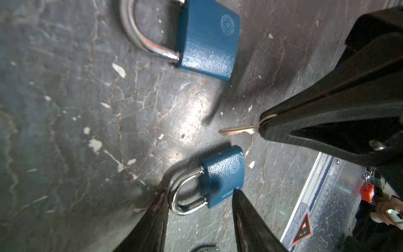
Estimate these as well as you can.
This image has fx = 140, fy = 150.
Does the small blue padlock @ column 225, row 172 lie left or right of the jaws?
right
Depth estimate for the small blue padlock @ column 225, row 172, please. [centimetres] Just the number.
10.4
